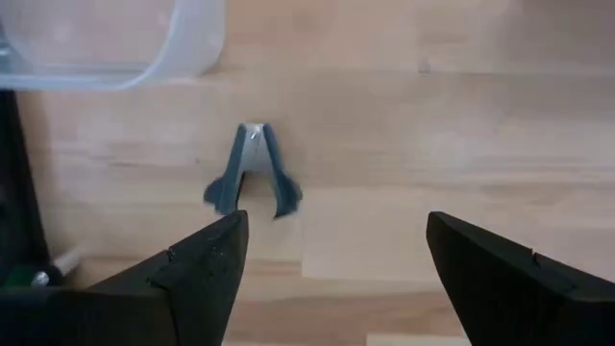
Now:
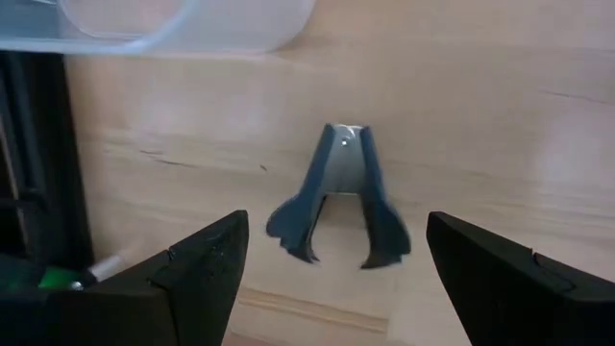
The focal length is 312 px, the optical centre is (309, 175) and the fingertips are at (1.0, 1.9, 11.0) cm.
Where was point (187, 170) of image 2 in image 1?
[134, 169]
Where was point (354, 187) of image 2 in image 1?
[262, 165]
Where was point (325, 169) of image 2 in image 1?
[241, 155]
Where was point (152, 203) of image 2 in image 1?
[104, 200]
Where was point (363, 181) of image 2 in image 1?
[268, 160]
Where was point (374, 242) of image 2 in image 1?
[279, 200]
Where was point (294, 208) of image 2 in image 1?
[223, 182]
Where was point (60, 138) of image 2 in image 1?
[13, 154]
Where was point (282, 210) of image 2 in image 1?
[214, 185]
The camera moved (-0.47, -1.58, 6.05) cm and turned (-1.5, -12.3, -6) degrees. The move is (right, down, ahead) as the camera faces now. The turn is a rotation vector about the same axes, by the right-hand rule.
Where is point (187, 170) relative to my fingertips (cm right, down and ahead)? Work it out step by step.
In image 1: (134, 169)
Lens distortion: small
Corrected for the turn = (134, 169) rotated by (1.5, 12.3, 6) degrees = (215, 148)
Shift in x = 215 − 187 = 28 px
Pixels from centre = 215 − 309 = -94 px
Depth = (focal length × move right − pixels from centre × move ahead) ÷ shift = (312 × (-0.47) − (-94) × 6.05) ÷ 28 = (-146.64 − (-568.7)) ÷ 28 = 422.06 ÷ 28 = 15.1 cm
Right of the camera = (x − centre x) × depth ÷ focal length = (187 − 309) × 15.1 ÷ 312 = -5.9 cm
Down from the camera = (y − centre y) × depth ÷ focal length = (170 − 175) × 15.1 ÷ 312 = -0.2 cm
From the fingertips = (right, down, depth) − fingertips = (-5.9, -0.2, 15.1) − (1.0, 1.9, 11.0) = (-6.9, -2.1, 4.1) cm
Between the fingers? no
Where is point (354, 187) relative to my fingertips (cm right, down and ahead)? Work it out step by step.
In image 1: (262, 165)
Lens distortion: small
Corrected for the turn = (262, 165) rotated by (1.5, 12.3, 6) degrees = (331, 156)
Shift in y = 156 − 187 = -31 px
Pixels from centre = 156 − 175 = -19 px
Depth = (focal length × move down − pixels from centre × move ahead) ÷ shift = (312 × (-1.58) − (-19) × 6.05) ÷ (-31) = (-492.96 − (-114.95)) ÷ (-31) = -378.01 ÷ (-31) = 12.2 cm
Right of the camera = (x − centre x) × depth ÷ focal length = (354 − 309) × 12.2 ÷ 312 = 1.8 cm
Down from the camera = (y − centre y) × depth ÷ focal length = (187 − 175) × 12.2 ÷ 312 = 0.5 cm
From the fingertips = (right, down, depth) − fingertips = (1.8, 0.5, 12.2) − (1.0, 1.9, 11.0) = (0.8, -1.4, 1.2) cm
Between the fingers? no
